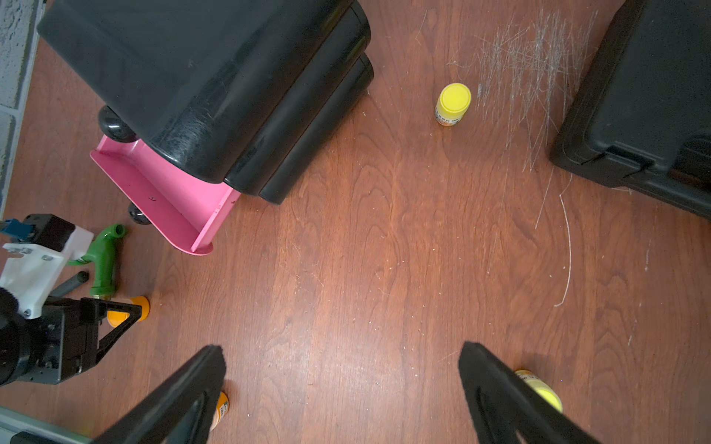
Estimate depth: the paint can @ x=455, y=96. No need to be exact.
~28 centimeters.

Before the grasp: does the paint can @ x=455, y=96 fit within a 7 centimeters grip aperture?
Yes.

